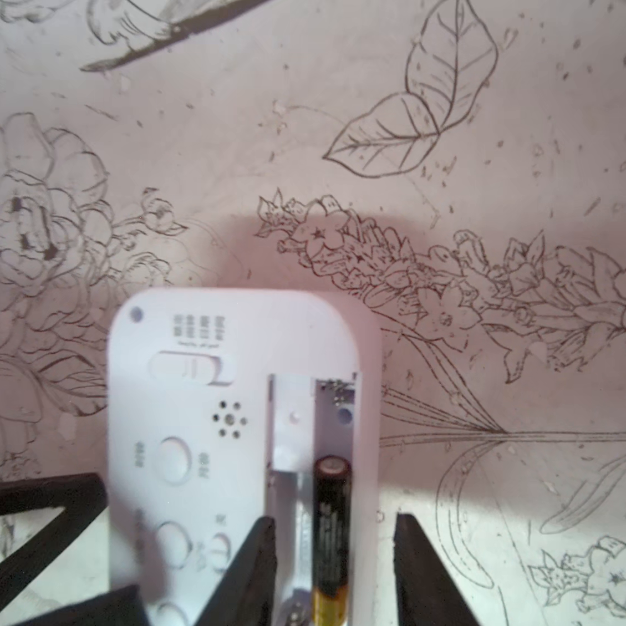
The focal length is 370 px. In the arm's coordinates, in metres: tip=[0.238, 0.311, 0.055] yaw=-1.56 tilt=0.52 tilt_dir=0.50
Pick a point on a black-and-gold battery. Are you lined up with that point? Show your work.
Black-and-gold battery: at (331, 530)
Going straight down, the gripper lands at: (337, 536)
Error right in the picture ~ -0.001 m
Error up in the picture ~ 0.002 m
Picture right, in the arm's axes = (cos(yaw), sin(yaw)) = (cos(-1.56), sin(-1.56)) = (0.011, -1.000)
Picture up, in the arm's axes = (-sin(yaw), cos(yaw)) = (1.000, 0.011)
Move = error right * picture right + error up * picture up = -0.001 * (0.011, -1.000) + 0.002 * (1.000, 0.011) = (0.002, 0.001) m
Goal = tip + move = (0.238, 0.311) + (0.002, 0.001) = (0.240, 0.312) m
Length of the move = sqrt(0.002**2 + 0.001**2) = 0.002 m
Lined up (within 0.02 m)? 0.002 < 0.02, so yes
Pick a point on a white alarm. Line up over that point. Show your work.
White alarm: at (185, 413)
Going straight down, the gripper lands at: (337, 536)
Error right in the picture ~ -0.042 m
Error up in the picture ~ 0.028 m
Picture right, in the arm's axes = (cos(yaw), sin(yaw)) = (cos(-1.56), sin(-1.56)) = (0.011, -1.000)
Picture up, in the arm's axes = (-sin(yaw), cos(yaw)) = (1.000, 0.011)
Move = error right * picture right + error up * picture up = -0.042 * (0.011, -1.000) + 0.028 * (1.000, 0.011) = (0.028, 0.042) m
Goal = tip + move = (0.238, 0.311) + (0.028, 0.042) = (0.266, 0.353) m
Length of the move = sqrt(0.028**2 + 0.042**2) = 0.050 m
Lined up before moving (within 0.02 m)? 0.050 >= 0.02, so no
